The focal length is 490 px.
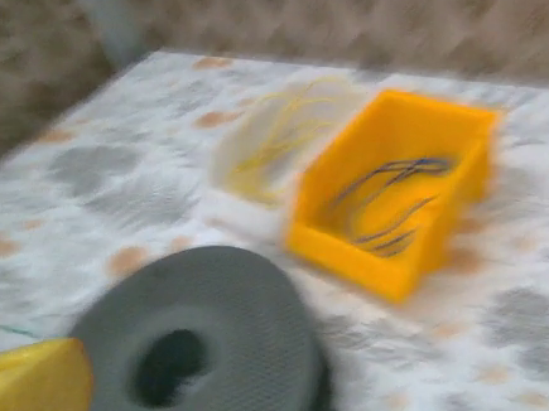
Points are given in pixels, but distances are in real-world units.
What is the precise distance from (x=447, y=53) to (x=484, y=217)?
0.244 metres

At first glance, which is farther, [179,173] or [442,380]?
[179,173]

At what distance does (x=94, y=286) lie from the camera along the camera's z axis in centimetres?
51.3

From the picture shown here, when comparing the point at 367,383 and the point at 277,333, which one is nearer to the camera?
the point at 277,333

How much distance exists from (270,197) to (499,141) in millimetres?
242

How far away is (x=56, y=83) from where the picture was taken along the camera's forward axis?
0.865m

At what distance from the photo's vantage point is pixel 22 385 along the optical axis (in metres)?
0.082

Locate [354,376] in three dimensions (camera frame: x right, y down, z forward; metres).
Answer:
(0.058, 0.123, 0.360)

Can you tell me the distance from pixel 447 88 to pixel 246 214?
0.294 meters

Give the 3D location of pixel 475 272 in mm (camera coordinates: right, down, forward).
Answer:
(161, 54, 384)

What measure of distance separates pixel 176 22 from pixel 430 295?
0.645 meters

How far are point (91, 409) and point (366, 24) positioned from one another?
1.659 feet

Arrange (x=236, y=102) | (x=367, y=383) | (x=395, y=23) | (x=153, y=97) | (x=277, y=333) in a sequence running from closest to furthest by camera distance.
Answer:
(x=277, y=333)
(x=367, y=383)
(x=395, y=23)
(x=236, y=102)
(x=153, y=97)

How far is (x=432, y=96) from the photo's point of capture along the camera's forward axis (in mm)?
564

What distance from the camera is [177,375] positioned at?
0.375 m

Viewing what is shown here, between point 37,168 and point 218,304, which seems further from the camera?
point 37,168

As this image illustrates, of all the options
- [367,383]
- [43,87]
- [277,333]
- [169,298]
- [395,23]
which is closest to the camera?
[277,333]

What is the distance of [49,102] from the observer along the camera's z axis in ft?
2.841

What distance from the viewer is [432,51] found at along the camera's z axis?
575 mm

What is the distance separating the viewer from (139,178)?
2.053 feet

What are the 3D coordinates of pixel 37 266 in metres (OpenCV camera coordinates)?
(-0.254, 0.065, 0.565)

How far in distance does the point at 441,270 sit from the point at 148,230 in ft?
1.025

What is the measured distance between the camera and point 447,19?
0.534m
